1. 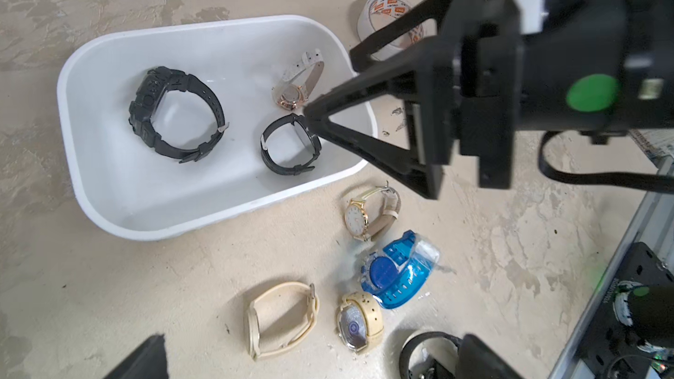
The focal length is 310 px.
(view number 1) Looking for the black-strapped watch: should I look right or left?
left
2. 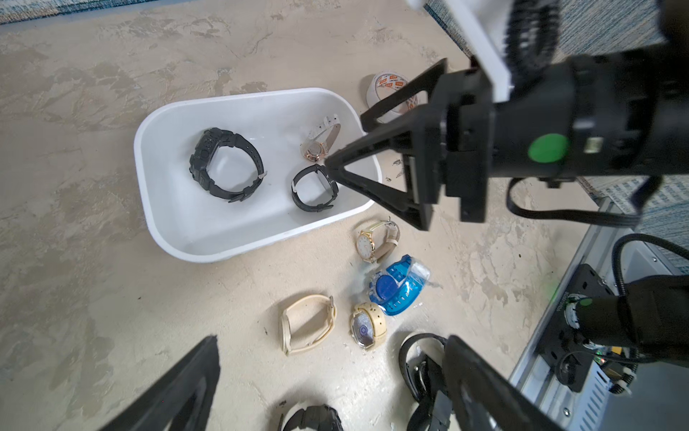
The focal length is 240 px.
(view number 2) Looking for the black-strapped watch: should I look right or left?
left
